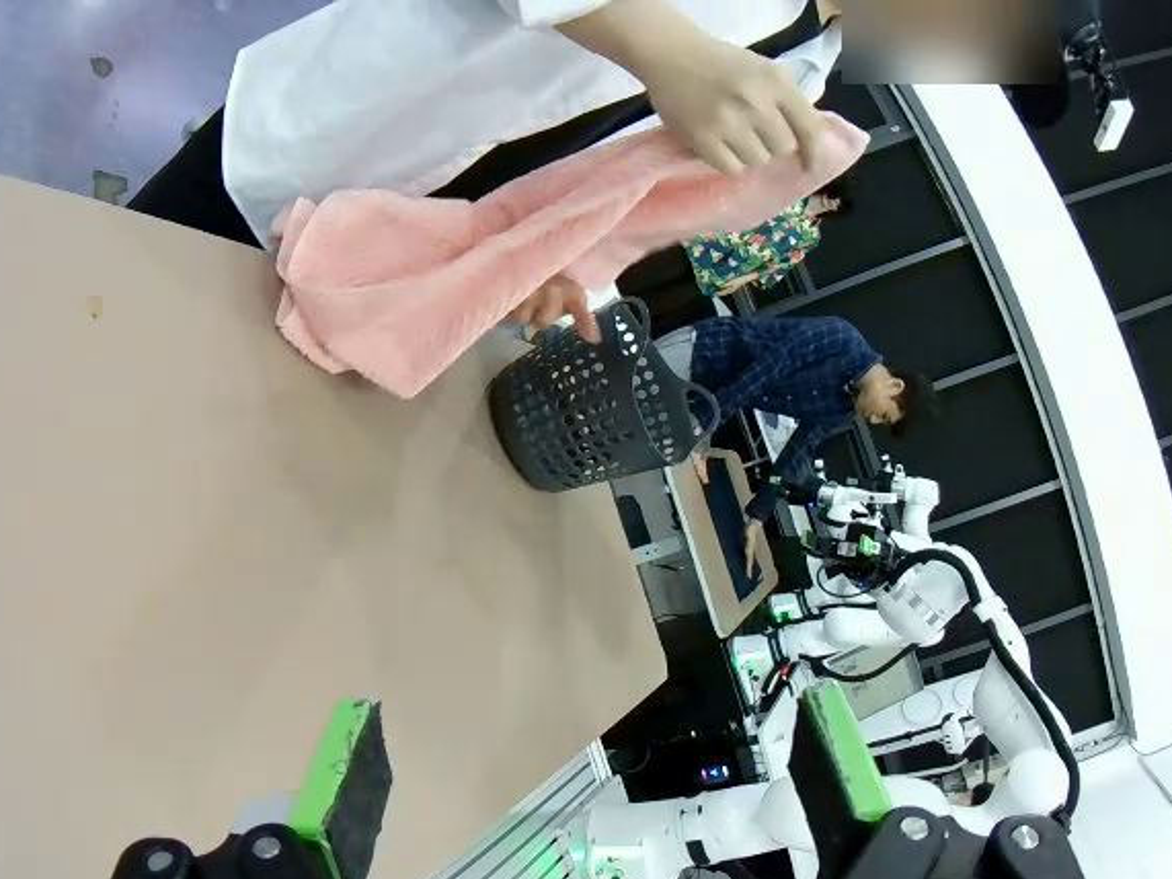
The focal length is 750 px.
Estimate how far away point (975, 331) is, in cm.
439.6
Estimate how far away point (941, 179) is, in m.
4.34
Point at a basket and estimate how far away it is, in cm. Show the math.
Location: (583, 411)
Endpoints: (568, 332), (630, 472)
Size in the image = sqrt((630 - 568)**2 + (472 - 332)**2) = 153 px
Actual size ~ 19.9 cm
Distance from the camera = focal length * actual size / size in the image = 750 * 19.9 / 153 = 97.5 cm
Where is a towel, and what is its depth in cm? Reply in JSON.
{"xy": [397, 278], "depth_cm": 66.0}
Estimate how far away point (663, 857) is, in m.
1.03
